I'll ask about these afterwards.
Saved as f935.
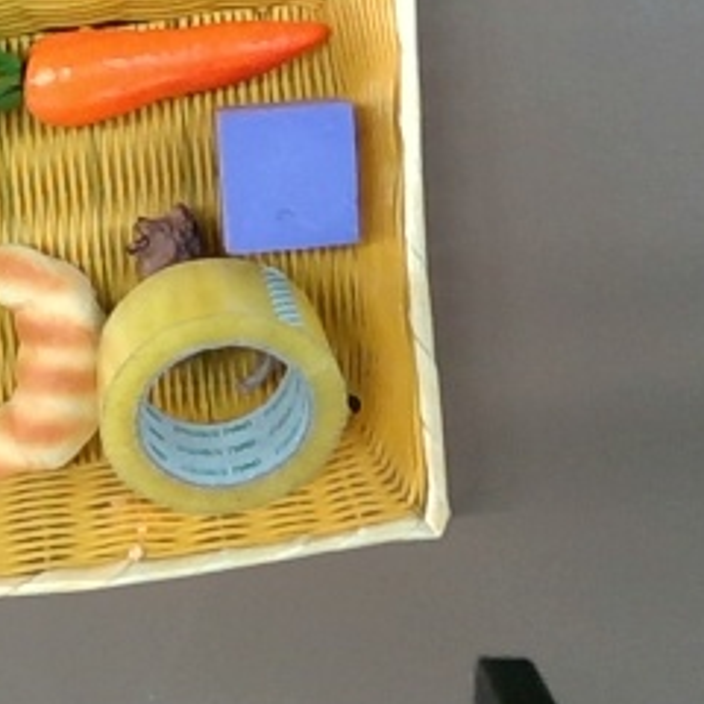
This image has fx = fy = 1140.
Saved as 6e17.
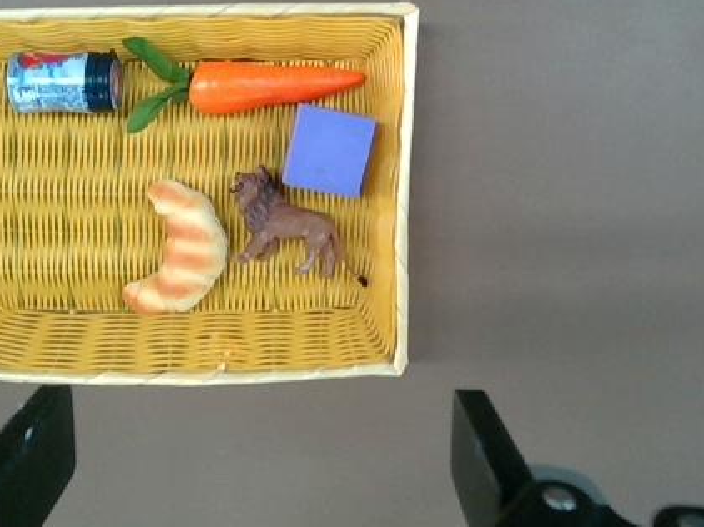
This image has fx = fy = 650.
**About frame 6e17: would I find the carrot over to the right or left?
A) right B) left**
B)

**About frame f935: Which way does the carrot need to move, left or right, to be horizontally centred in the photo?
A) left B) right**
B)

